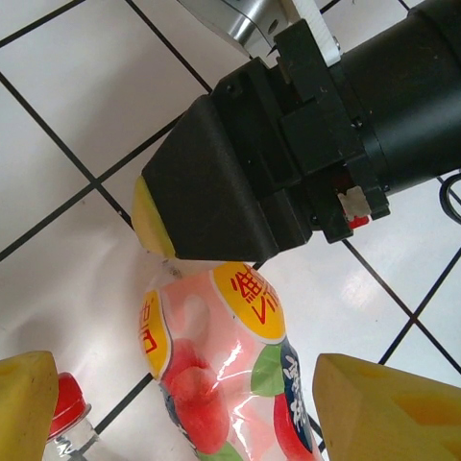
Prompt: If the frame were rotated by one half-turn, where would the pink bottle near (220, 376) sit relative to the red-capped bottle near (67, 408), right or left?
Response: left

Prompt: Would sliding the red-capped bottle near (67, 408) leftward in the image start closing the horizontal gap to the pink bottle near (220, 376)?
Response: no

